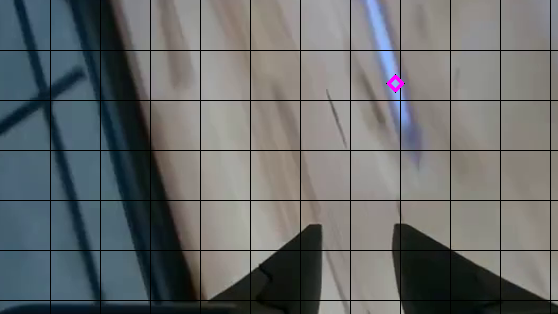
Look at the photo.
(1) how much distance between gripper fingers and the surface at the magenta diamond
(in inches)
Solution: 3.5 inches
